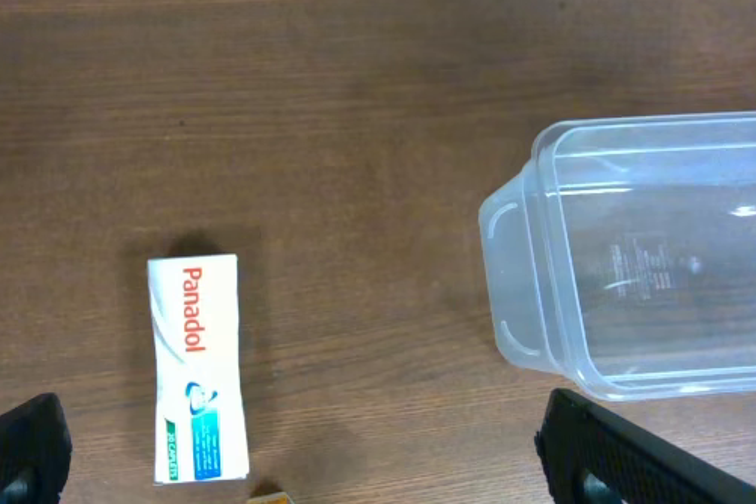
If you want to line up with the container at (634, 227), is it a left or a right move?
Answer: Right
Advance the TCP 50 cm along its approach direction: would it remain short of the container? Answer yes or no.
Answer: No
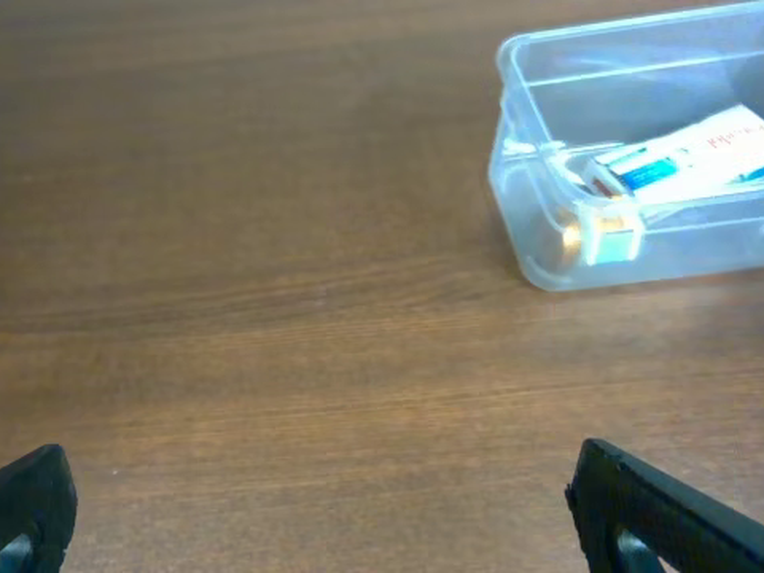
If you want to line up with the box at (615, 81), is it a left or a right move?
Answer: Right
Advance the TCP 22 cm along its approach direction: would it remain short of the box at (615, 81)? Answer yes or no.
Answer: Yes
